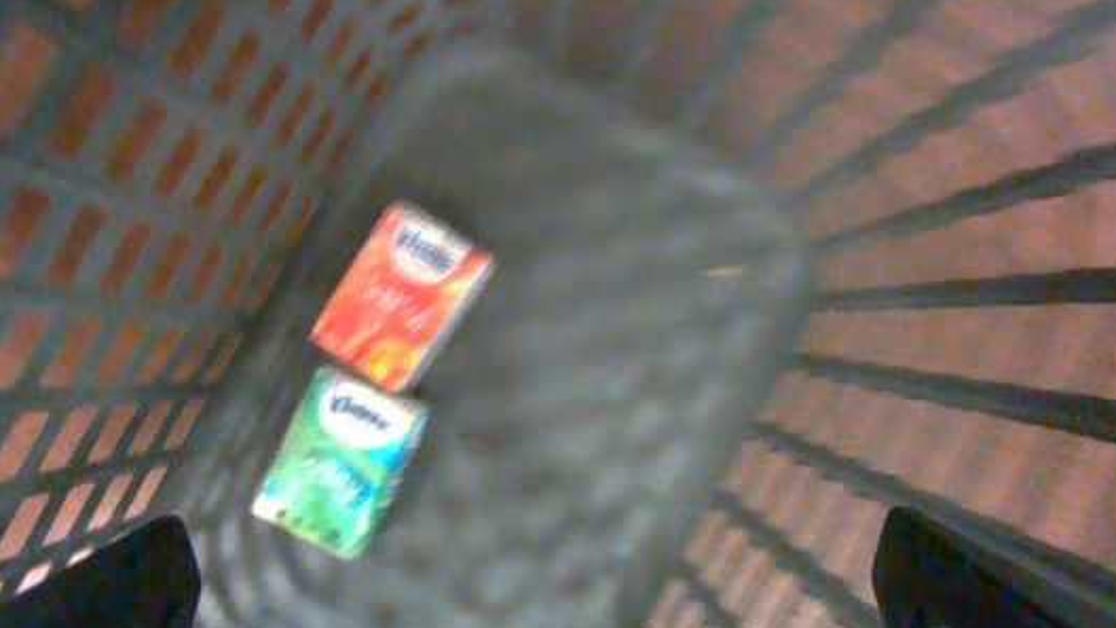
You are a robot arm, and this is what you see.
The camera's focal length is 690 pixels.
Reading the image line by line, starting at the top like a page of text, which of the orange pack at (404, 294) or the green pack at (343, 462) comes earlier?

the orange pack

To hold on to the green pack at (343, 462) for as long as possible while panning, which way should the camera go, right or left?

left

